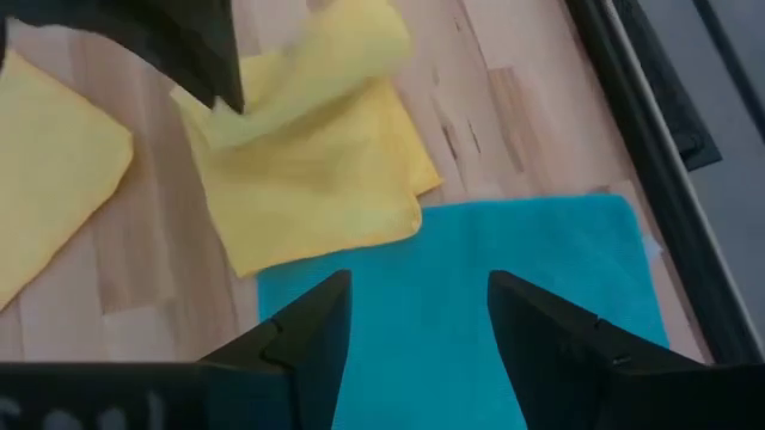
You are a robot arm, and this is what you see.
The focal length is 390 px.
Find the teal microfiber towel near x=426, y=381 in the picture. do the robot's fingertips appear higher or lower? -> higher
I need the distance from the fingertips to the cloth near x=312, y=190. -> 18.2 cm
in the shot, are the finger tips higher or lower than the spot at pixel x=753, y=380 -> higher
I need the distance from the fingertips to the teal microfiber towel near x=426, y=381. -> 17.1 cm
